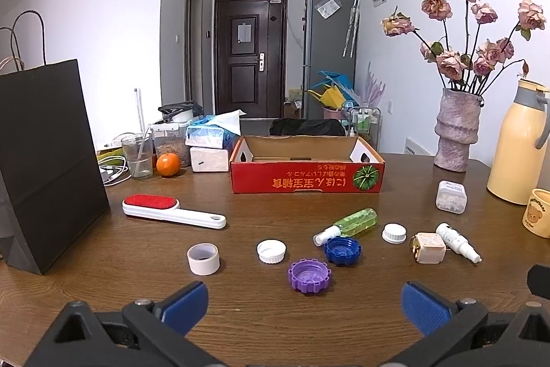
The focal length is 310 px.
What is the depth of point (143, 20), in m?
2.244
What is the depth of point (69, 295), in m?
0.339
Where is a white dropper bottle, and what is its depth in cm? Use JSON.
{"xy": [455, 241], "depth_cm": 46.9}
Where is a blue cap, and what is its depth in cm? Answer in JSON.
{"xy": [342, 250], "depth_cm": 45.6}
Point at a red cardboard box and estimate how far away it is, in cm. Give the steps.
Pixel: (265, 164)
Edges: (230, 164), (384, 163)
Apparent size = √((384 − 230)² + (164 − 163)²) = 154 px
True size ≈ 33.0 cm
Depth = focal length × true size / apparent size = 310 × 33.0 / 154 = 66.4 cm
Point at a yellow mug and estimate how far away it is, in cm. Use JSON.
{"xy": [546, 214], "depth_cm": 50.2}
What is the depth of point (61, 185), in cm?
42.1
